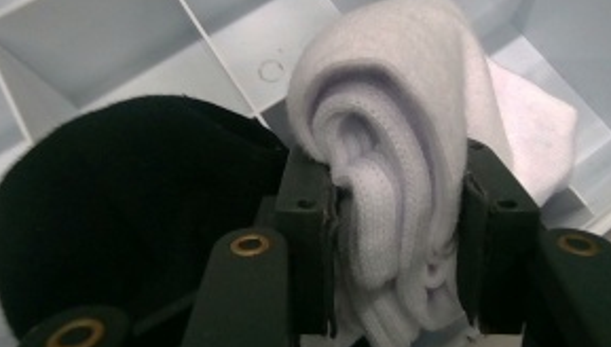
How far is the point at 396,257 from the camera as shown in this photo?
3.38 inches

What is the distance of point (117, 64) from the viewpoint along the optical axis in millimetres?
198

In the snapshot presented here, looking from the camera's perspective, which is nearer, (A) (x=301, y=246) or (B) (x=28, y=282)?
(A) (x=301, y=246)

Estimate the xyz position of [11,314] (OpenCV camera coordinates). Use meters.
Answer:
(-0.065, 0.031, 0.108)

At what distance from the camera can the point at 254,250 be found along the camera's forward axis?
70 mm

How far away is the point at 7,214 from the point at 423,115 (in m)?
0.10

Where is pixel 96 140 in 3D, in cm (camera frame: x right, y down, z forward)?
(-5.4, -0.9, 12.1)

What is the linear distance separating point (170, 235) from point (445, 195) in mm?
69

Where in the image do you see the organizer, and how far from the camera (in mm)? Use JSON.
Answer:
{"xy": [91, 20], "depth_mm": 173}

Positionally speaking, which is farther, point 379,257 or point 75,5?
point 75,5

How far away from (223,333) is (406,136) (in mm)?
45

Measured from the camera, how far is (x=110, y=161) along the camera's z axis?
0.394 feet

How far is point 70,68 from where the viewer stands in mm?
187

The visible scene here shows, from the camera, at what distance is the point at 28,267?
11.0cm

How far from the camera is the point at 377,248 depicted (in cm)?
8.5

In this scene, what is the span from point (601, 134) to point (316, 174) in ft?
0.50

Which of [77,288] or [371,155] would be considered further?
[77,288]

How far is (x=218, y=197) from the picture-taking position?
4.71 inches

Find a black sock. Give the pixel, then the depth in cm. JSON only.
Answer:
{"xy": [123, 199], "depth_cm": 11.8}

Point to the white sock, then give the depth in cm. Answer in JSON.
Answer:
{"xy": [400, 178], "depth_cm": 8.2}
